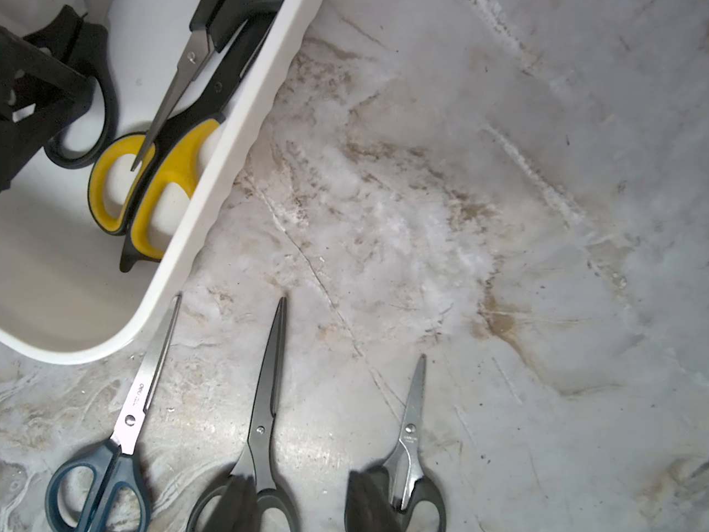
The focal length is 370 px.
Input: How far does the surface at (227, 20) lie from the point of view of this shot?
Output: 17.8 centimetres
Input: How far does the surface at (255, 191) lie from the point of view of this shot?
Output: 20.7 centimetres
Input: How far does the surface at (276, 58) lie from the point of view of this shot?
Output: 14.1 centimetres
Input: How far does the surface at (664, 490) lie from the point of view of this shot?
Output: 23.1 centimetres
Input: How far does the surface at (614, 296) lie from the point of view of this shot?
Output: 22.0 centimetres
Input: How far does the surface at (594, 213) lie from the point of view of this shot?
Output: 21.6 centimetres
